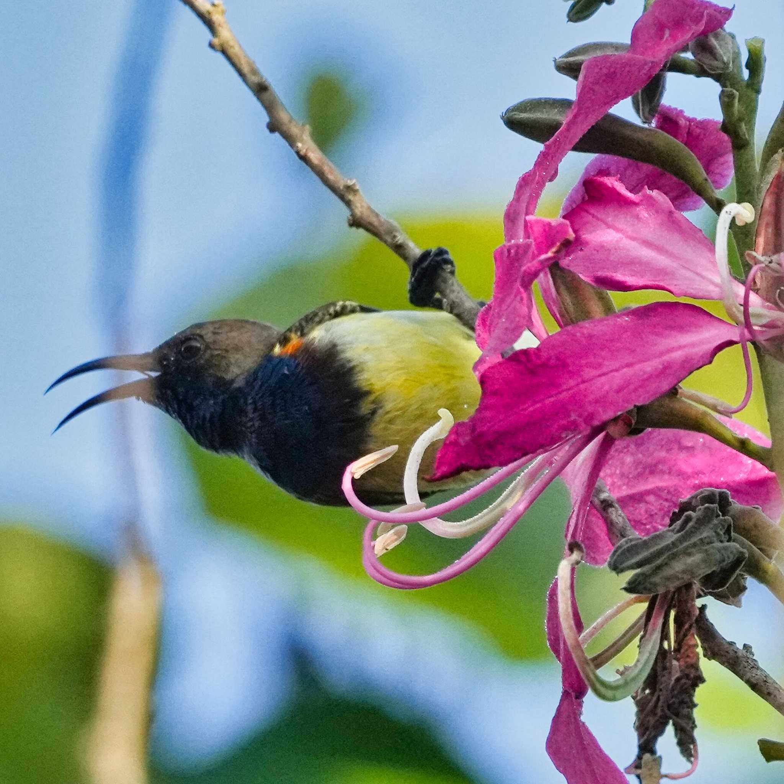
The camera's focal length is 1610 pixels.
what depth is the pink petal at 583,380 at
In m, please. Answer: 0.266m
